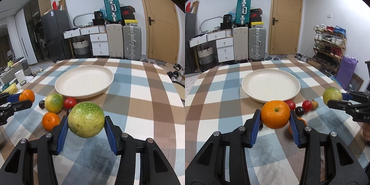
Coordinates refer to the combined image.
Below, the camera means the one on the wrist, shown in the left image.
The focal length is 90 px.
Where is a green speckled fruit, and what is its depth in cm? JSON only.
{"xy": [86, 119], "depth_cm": 9.6}
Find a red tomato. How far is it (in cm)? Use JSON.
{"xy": [69, 103], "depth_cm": 20.9}
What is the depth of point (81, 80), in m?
0.325
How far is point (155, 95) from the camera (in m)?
0.207
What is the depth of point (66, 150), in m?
0.146
